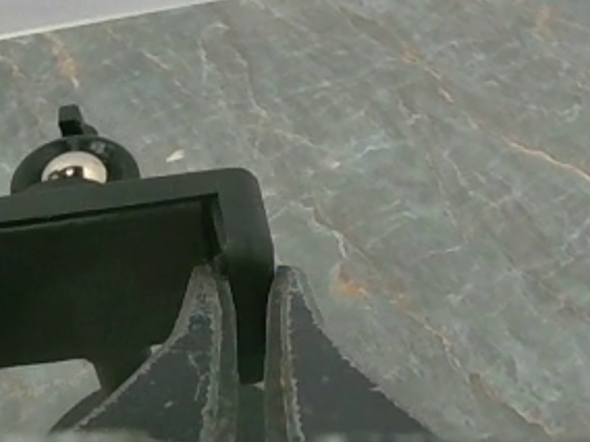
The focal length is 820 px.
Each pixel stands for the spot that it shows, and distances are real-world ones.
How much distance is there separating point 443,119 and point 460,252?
0.096 m

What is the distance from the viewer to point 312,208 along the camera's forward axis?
40.4cm

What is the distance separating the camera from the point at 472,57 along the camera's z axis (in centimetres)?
48.6

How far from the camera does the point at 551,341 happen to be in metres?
0.346

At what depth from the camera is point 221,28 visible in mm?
518

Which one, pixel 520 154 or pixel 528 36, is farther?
pixel 528 36

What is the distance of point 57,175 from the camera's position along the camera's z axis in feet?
0.563

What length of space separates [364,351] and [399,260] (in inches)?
2.07

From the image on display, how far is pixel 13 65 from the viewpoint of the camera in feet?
1.631

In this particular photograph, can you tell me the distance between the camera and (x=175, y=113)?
0.459m

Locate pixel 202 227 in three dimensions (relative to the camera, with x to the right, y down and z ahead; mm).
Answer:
(-17, 1, 147)

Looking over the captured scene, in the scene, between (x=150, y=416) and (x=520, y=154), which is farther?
(x=520, y=154)

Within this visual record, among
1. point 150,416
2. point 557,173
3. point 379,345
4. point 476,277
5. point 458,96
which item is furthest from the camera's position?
point 458,96

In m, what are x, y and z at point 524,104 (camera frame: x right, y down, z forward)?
(0.128, -0.065, 0.453)

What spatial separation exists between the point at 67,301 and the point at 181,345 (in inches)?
2.08

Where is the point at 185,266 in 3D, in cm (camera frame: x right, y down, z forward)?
(-2.0, 0.8, 15.2)

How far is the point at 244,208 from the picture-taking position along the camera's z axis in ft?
0.467

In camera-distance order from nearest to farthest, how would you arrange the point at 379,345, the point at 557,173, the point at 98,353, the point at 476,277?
the point at 98,353 → the point at 379,345 → the point at 476,277 → the point at 557,173

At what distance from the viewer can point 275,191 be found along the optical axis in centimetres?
41.3

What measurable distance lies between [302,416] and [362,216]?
12.46 inches

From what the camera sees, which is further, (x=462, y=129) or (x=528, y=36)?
(x=528, y=36)

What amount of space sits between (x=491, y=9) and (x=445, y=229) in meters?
0.200

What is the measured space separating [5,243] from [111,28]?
1.339 ft
